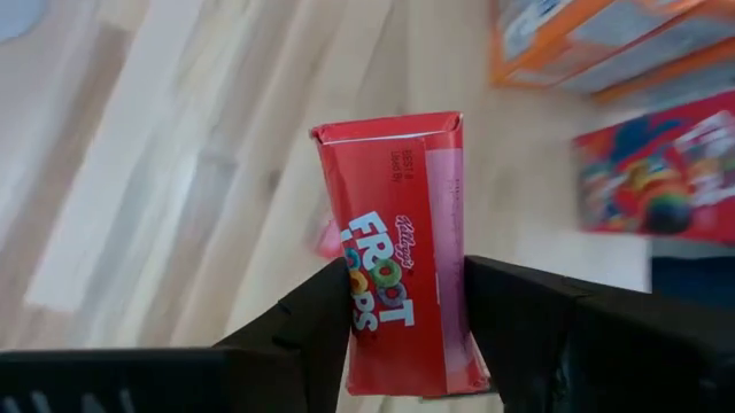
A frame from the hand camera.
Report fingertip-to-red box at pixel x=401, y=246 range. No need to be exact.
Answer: 0.02 metres.
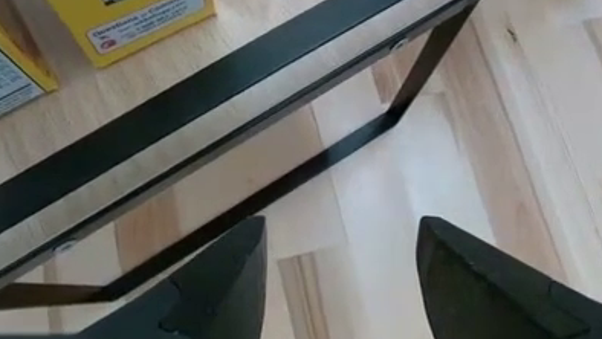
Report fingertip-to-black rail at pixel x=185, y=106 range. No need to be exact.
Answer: 0.05 metres.
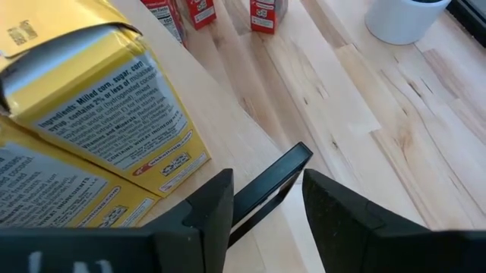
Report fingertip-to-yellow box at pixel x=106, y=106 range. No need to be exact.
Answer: 0.07 metres.
